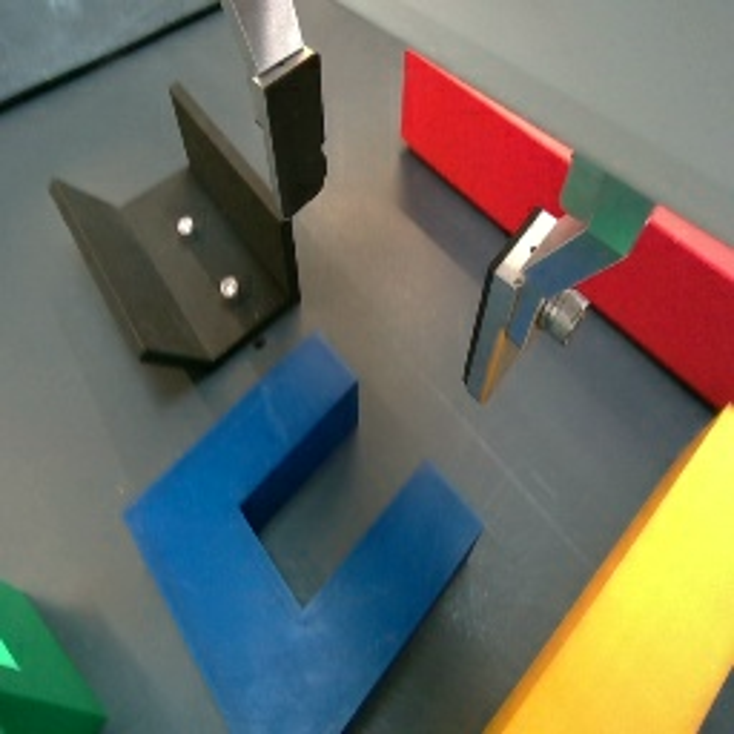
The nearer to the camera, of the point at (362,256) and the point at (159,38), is the point at (362,256).
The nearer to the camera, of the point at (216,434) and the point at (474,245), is the point at (216,434).
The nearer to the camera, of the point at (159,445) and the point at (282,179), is the point at (282,179).
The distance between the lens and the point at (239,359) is 9 inches.
